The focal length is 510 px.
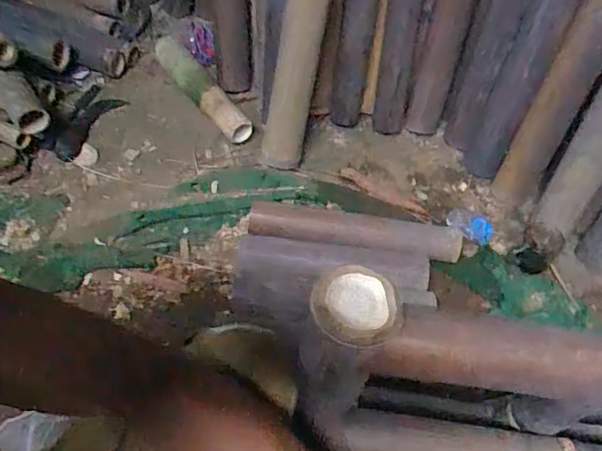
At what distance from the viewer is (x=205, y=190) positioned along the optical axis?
3.284ft

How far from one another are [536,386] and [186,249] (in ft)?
2.170

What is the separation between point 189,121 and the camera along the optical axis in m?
1.095

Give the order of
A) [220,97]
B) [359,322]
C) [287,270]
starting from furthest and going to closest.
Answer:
[220,97]
[287,270]
[359,322]

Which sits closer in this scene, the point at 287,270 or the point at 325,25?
the point at 287,270

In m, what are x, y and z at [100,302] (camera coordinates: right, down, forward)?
(-0.347, 0.133, 0.879)

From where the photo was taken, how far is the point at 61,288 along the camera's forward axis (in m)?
0.876

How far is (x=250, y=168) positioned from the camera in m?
1.050

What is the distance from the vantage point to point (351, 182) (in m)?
1.045

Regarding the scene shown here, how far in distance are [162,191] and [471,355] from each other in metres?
0.741

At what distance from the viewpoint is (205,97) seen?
1.100 m

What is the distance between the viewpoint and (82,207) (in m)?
0.968

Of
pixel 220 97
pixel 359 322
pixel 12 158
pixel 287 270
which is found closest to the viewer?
pixel 359 322

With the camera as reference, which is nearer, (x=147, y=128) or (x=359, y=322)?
(x=359, y=322)

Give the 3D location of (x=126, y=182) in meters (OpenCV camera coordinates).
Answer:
(-0.347, -0.086, 1.012)

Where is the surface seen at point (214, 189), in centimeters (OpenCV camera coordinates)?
(-17.1, -7.1, 100.4)

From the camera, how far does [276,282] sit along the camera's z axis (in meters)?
0.884

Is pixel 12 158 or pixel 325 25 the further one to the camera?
pixel 325 25

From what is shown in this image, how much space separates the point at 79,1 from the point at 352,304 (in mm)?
1134

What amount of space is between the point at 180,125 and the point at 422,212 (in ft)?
1.780

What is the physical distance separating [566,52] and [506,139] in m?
0.204

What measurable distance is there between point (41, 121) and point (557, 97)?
97.2 centimetres

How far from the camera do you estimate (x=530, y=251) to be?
965mm
